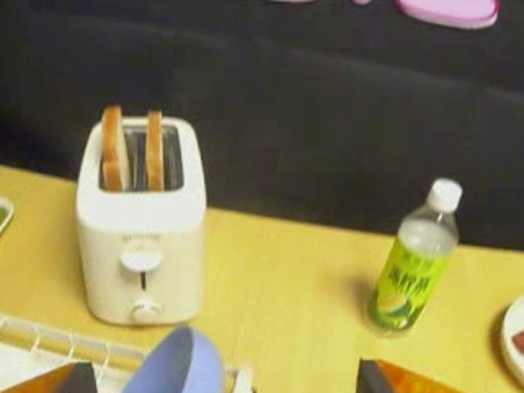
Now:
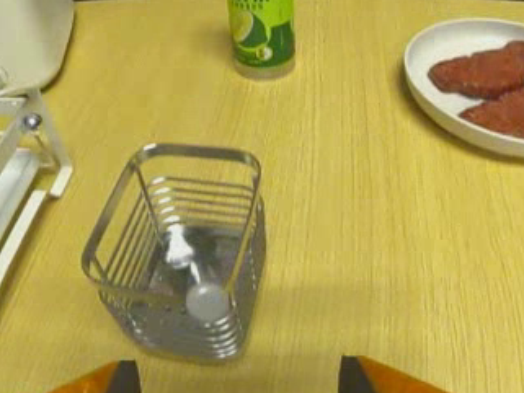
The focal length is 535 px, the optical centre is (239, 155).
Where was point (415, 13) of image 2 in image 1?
[494, 272]
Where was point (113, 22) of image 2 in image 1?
[238, 248]
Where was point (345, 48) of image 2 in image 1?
[447, 307]
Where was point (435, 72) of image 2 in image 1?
[518, 340]
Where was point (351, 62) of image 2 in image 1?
[453, 322]
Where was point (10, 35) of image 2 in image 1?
[176, 278]
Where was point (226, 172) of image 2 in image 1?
out of view
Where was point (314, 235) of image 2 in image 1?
out of view
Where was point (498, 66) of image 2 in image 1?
out of view
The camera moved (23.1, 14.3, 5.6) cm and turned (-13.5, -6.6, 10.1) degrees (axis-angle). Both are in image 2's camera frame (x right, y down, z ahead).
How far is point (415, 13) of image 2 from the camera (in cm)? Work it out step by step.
Match in image 1: (494, 272)
Lens distortion: too large to triangulate
Estimated depth ≈ 56.3 cm
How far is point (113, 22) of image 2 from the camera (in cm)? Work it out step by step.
Match in image 1: (238, 248)
Lens distortion: too large to triangulate
Estimated depth ≈ 61.4 cm
